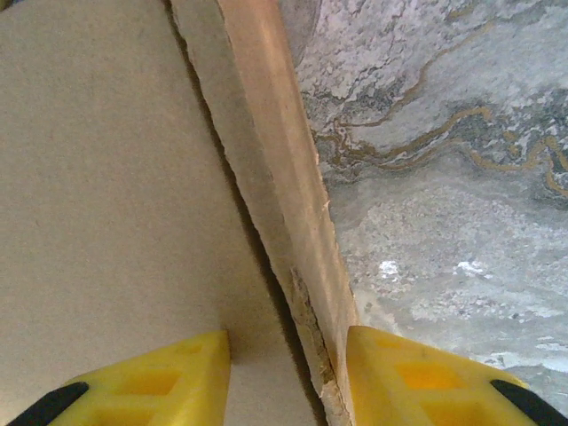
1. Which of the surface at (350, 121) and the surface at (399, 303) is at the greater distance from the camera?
surface at (399, 303)
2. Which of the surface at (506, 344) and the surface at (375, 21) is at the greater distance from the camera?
surface at (506, 344)
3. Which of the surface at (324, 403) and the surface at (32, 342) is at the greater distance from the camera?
surface at (32, 342)
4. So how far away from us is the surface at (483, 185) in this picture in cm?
10.7
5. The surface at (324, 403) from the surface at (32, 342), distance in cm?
11.1
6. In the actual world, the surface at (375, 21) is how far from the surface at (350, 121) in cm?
2.8
